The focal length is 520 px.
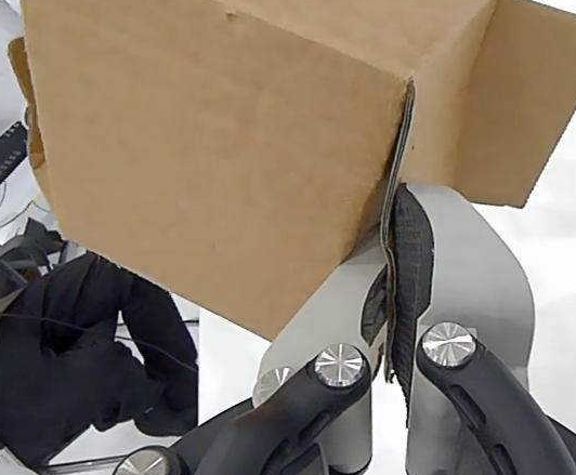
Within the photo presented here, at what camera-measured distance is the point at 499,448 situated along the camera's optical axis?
2.67 inches

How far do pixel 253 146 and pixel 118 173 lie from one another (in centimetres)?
3.9

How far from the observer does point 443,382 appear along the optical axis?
76 mm

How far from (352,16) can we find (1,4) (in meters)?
0.33

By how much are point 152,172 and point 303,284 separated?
0.04 metres

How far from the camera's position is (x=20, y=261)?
4.198ft

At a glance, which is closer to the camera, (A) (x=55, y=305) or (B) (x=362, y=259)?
(B) (x=362, y=259)

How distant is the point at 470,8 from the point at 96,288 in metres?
1.11

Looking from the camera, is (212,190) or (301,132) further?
(212,190)

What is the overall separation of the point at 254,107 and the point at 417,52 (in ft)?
0.11

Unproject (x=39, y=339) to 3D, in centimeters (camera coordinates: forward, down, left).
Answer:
(108.7, 18.3, 45.2)

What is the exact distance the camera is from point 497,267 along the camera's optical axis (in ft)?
0.30

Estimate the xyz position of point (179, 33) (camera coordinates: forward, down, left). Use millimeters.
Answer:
(104, -39, 21)

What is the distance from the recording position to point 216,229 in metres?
0.13

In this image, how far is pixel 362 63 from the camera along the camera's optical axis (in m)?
0.09

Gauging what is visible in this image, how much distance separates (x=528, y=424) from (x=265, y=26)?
3.09 inches

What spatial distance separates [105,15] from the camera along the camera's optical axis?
0.11m

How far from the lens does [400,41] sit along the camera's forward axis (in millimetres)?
96

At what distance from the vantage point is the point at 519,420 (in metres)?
0.07

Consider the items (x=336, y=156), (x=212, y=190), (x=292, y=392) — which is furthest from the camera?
(x=212, y=190)

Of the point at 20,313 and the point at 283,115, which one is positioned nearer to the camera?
the point at 283,115

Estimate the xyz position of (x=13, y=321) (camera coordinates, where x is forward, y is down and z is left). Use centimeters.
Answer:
(114.1, 15.8, 52.2)

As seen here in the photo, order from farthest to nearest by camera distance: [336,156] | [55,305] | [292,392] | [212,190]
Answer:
1. [55,305]
2. [212,190]
3. [336,156]
4. [292,392]
